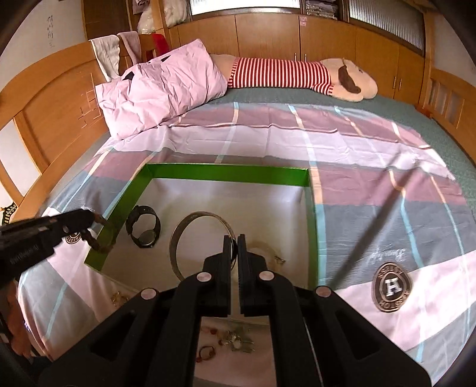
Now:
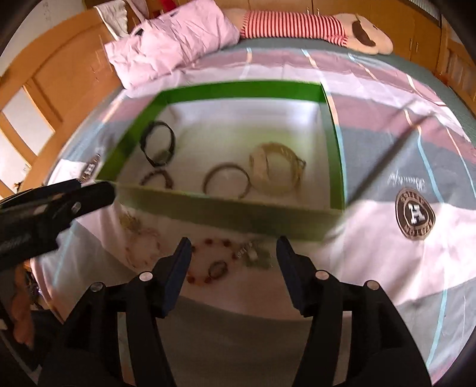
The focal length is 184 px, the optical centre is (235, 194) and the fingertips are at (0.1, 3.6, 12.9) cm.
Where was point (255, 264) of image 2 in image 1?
[239, 349]
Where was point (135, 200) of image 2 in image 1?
[124, 284]
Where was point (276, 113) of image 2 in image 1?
[259, 195]
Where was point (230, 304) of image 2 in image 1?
[219, 379]
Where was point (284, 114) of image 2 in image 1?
[266, 194]
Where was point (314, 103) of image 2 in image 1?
[298, 186]
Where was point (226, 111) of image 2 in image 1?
[209, 189]
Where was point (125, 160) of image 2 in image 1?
[112, 242]
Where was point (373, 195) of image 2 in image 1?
[351, 279]
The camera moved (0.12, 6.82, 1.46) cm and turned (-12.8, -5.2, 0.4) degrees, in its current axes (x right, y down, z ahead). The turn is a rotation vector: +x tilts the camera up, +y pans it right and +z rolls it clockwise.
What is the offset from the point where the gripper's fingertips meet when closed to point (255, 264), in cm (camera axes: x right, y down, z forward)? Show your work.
Same point in image 1: (239, 349)
Lens distortion: too large to triangulate
Depth by eye: about 17.5 cm
Right of the camera: about 2.1 cm
Down from the camera: about 7.1 cm
Offset = (right, down, depth) - fingertips = (2.1, 7.1, 17.5) - (0.1, 3.6, 12.9) = (2.0, 3.5, 4.6) cm
Between the fingers? no
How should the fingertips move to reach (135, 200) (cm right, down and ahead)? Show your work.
Same point in image 1: (124, 284)
Lens distortion: too large to triangulate
Depth by eye: about 19.9 cm
Right of the camera: about -12.0 cm
Down from the camera: about 0.8 cm
Offset = (right, down, depth) - fingertips = (-12.0, 0.8, 19.9) - (0.1, 3.6, 12.9) = (-12.1, -2.8, 7.0) cm
Between the fingers? no
